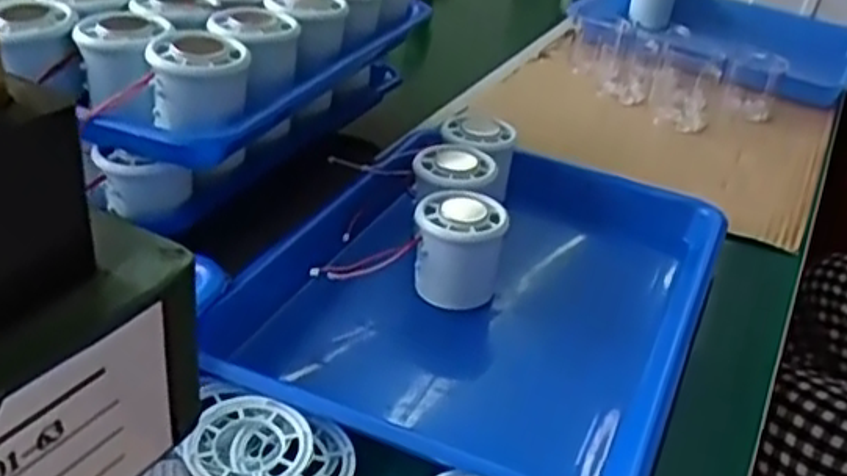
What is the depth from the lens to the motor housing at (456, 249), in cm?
53.5
